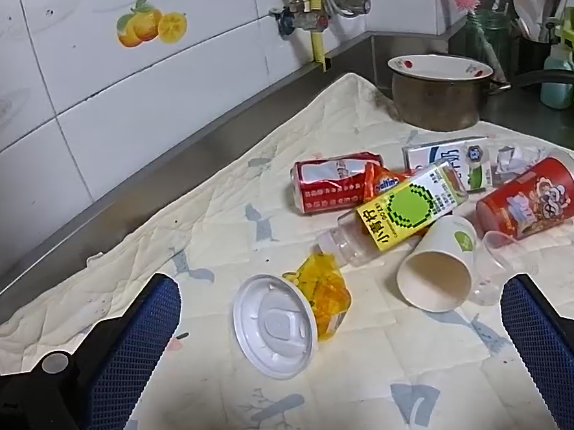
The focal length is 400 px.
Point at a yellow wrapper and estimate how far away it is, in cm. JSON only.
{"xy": [321, 294], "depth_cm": 34.6}
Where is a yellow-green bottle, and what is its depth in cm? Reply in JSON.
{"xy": [400, 214], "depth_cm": 40.3}
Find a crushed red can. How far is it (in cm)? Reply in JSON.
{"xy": [332, 181], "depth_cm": 47.2}
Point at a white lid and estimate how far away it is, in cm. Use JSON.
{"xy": [276, 335], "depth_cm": 33.3}
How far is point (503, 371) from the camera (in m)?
0.291
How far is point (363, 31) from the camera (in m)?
0.824
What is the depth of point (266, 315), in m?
0.344
